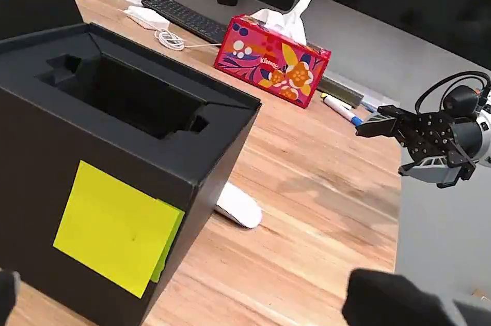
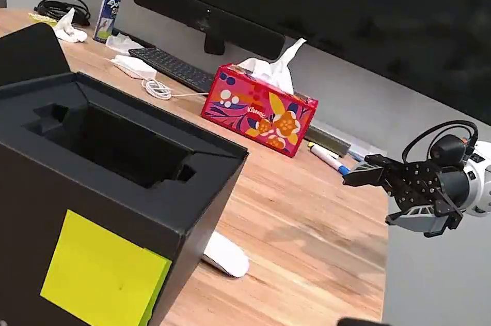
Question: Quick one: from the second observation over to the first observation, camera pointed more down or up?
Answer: Down

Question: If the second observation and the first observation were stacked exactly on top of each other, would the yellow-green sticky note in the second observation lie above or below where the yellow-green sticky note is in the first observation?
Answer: Below

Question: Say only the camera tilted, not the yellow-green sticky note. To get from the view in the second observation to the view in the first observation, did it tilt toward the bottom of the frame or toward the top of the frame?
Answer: Toward the bottom of the frame

